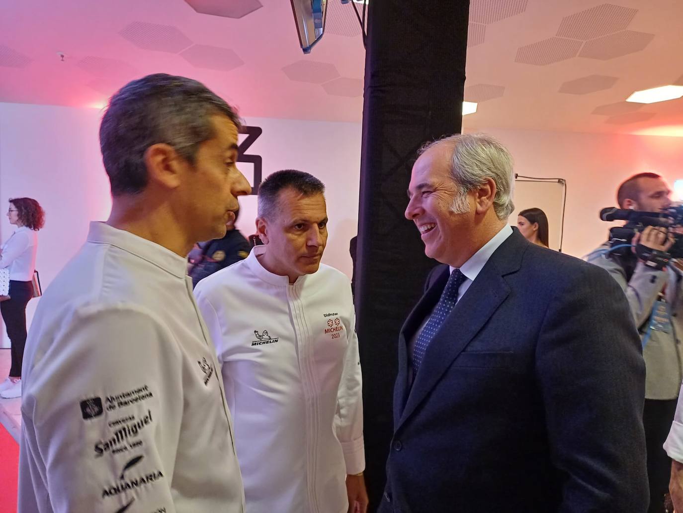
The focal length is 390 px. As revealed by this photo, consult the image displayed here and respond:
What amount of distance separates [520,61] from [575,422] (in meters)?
3.79

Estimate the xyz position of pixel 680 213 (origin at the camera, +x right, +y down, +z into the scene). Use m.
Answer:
(1.56, -0.20, 1.80)

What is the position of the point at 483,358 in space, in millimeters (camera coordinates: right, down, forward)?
(322, 230, 889)

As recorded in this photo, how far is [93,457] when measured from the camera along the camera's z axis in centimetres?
54

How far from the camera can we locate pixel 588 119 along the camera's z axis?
5.14 metres

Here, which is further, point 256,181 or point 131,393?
point 256,181

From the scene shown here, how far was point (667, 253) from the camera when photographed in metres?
1.80

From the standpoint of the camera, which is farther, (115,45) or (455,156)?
(115,45)

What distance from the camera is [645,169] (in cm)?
578

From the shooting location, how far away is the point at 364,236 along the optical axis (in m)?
1.54

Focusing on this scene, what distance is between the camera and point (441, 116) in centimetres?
148

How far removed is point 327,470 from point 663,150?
6.95 meters

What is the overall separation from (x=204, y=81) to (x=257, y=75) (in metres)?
0.61

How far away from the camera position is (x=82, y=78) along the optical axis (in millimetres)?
4156

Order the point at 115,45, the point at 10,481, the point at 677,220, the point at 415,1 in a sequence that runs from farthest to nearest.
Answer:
the point at 115,45 > the point at 10,481 > the point at 677,220 > the point at 415,1

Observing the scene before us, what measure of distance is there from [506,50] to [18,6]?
3902 millimetres

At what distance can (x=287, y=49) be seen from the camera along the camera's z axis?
3518mm

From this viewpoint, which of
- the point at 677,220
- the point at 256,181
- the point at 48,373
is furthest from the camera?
the point at 256,181

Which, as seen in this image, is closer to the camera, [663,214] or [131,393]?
[131,393]

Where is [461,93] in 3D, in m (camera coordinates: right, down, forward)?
(0.46, -0.62, 1.51)

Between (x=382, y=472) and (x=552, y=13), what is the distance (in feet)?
10.9

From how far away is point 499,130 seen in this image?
18.4ft

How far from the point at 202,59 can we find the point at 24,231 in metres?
2.51
